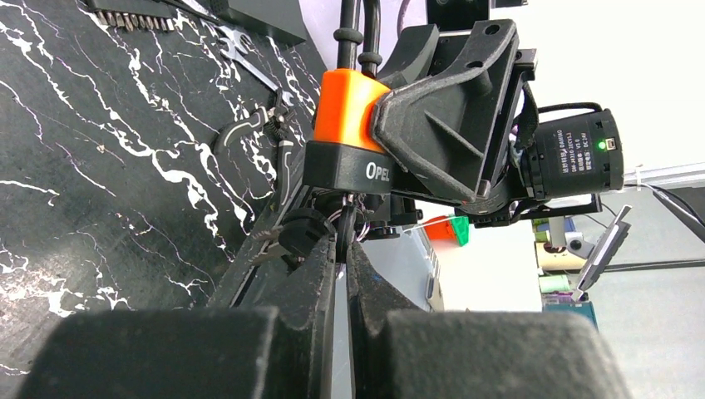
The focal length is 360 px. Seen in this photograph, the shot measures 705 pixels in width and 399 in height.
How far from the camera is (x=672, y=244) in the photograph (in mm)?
2492

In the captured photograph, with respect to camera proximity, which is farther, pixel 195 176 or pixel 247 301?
pixel 247 301

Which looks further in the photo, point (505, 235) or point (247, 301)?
point (505, 235)

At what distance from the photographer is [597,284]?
2.537 m

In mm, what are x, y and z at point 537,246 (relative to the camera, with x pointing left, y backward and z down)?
(-1502, -2803, 340)

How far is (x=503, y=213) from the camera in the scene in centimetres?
29.7

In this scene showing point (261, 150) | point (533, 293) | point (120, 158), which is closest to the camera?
point (120, 158)

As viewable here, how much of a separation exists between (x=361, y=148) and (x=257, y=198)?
32.2 cm

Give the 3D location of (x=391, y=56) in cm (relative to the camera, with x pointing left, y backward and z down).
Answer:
(-2.6, -20.6, -8.4)

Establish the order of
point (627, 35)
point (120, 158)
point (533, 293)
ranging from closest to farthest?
point (120, 158) → point (627, 35) → point (533, 293)

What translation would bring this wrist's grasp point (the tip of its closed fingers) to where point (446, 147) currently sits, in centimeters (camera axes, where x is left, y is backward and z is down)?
(-5.1, -2.6, -4.5)

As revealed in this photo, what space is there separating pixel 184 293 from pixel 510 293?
8.686 feet

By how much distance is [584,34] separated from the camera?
0.532 meters

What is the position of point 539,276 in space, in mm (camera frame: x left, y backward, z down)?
(-1440, -2650, 544)

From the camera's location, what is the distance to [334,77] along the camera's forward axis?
12.6 centimetres

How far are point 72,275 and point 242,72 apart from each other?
290 millimetres

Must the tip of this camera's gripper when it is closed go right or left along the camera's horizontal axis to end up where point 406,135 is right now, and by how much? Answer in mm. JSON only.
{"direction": "right", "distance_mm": 26}

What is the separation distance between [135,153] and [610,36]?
648 millimetres

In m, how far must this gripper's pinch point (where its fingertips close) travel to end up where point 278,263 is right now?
0.317

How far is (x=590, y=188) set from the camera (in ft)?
0.778

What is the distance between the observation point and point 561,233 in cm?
83.0

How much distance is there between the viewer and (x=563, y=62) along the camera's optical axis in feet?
1.852

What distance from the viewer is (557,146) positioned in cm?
23.7

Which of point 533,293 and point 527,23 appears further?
point 533,293

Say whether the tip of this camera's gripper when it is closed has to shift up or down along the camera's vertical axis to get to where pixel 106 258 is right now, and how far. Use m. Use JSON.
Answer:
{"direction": "down", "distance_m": 0.025}

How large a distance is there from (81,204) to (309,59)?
42.1 centimetres

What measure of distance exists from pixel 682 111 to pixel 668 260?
256.2cm
